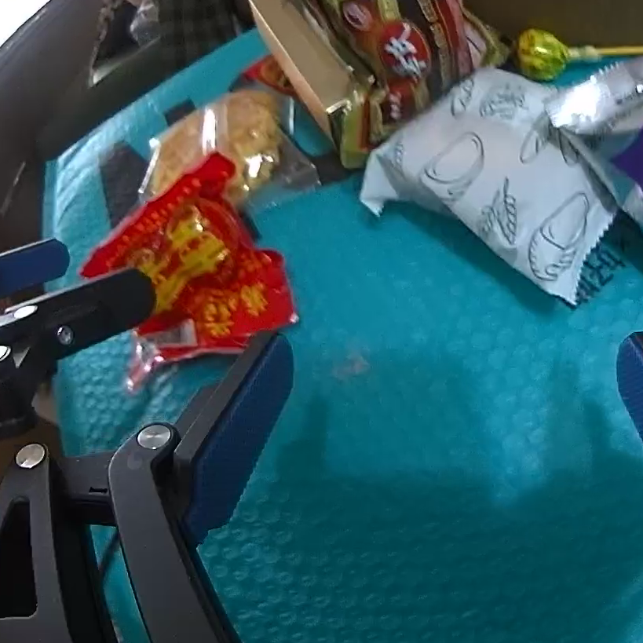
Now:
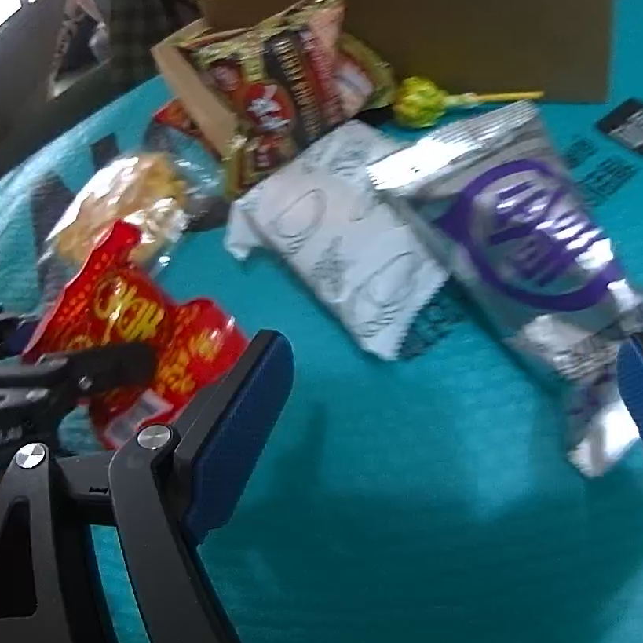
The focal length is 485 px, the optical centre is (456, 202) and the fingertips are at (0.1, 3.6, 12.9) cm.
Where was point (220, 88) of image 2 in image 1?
[349, 28]
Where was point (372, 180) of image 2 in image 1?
[545, 118]
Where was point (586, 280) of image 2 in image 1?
out of view
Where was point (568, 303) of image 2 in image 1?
out of view
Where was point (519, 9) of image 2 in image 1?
out of view
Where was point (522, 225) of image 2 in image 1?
out of view
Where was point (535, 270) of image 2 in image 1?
out of view
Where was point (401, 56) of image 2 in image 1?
[502, 18]
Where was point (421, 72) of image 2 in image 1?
[539, 26]
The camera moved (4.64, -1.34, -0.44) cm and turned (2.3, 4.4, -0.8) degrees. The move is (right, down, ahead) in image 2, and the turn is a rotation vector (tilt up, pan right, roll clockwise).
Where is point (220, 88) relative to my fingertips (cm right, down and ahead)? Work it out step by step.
Same point in image 1: (349, 28)
Lens distortion: too large to triangulate
Depth: about 17.0 cm
Right of the camera: about -9.3 cm
Down from the camera: about -4.5 cm
From the fingertips = (right, down, depth) - fingertips = (-9.3, -4.5, 17.0) - (0.1, 3.6, 12.9) = (-9.4, -8.1, 4.1) cm
Would closing now pinch that exact spot? no
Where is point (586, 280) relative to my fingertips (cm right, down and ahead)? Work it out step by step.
Same point in image 1: out of view, so can't triangulate
Depth: about 13.7 cm
Right of the camera: about 3.8 cm
Down from the camera: about 2.3 cm
From the fingertips = (right, down, depth) - fingertips = (3.8, 2.3, 13.7) - (0.1, 3.6, 12.9) = (3.7, -1.3, 0.8) cm
Would closing now pinch that exact spot? maybe
